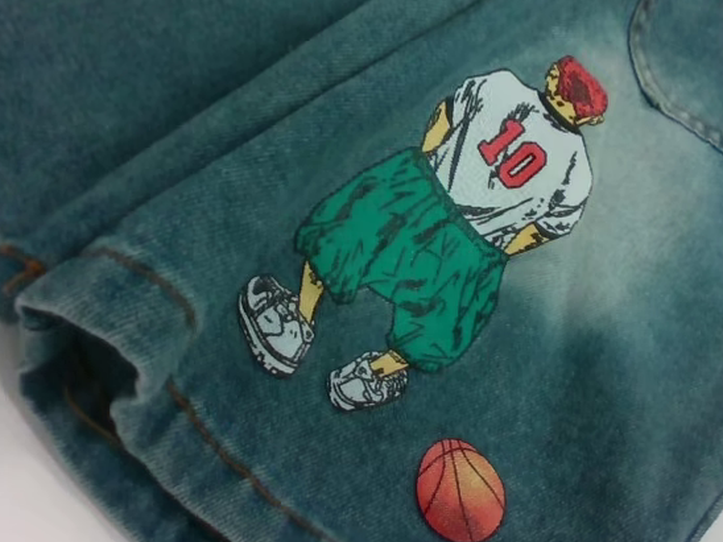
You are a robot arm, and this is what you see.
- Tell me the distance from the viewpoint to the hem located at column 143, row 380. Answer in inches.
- 5.9 inches, roughly.
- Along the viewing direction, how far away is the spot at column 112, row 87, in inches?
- Approximately 7.9 inches.
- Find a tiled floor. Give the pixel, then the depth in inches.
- This image doesn't seem to have a tiled floor in it.
